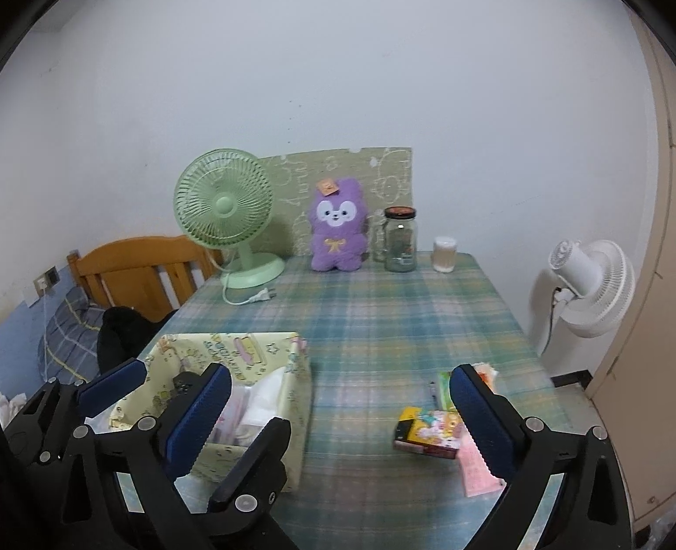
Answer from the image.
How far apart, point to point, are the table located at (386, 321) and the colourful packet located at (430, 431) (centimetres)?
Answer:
23.5 centimeters
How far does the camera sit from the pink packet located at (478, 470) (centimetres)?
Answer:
19.4 centimeters
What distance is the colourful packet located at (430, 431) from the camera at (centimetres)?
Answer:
23.5 centimeters
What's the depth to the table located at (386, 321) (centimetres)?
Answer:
45.5 centimeters
